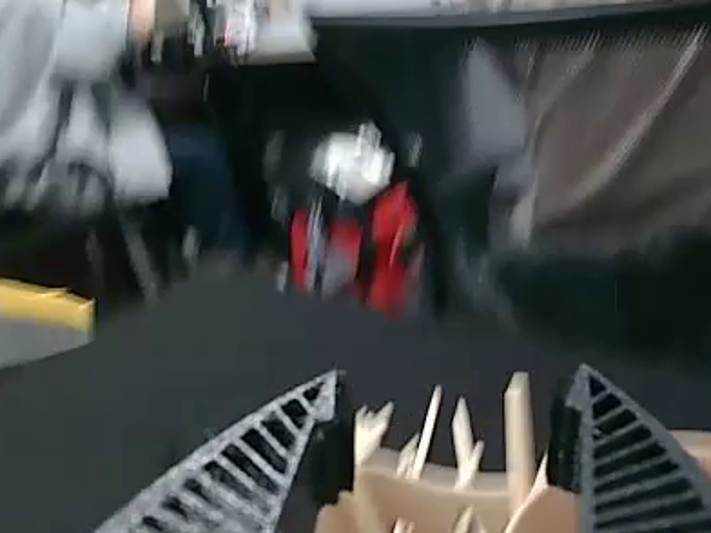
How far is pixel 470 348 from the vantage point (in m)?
0.554

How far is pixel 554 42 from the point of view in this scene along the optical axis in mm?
717

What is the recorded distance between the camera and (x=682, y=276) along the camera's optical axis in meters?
0.768

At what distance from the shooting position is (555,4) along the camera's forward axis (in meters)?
0.689

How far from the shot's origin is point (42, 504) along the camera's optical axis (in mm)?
511

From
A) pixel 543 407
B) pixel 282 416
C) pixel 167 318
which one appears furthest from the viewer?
pixel 167 318

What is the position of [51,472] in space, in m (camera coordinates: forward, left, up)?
(0.536, 0.190, -0.129)

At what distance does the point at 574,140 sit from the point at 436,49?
0.159 meters

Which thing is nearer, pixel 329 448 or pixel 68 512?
pixel 329 448

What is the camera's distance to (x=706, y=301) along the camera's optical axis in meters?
0.766

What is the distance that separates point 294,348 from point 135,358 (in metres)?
0.129

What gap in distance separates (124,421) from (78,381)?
78 mm

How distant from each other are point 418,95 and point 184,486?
773 mm

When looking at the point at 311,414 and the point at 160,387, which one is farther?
the point at 160,387

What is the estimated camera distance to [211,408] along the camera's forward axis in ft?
1.839

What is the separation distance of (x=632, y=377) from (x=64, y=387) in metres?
0.402

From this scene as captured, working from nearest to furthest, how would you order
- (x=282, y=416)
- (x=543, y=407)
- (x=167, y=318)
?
(x=282, y=416) < (x=543, y=407) < (x=167, y=318)

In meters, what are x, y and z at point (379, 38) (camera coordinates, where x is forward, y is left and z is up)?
(0.816, -0.024, 0.227)

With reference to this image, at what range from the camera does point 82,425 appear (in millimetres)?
575

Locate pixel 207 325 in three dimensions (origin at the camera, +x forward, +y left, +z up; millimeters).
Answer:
(660, 116, -46)

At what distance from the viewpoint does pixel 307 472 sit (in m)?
0.114

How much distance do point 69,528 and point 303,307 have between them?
0.778 feet

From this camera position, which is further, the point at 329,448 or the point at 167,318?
the point at 167,318
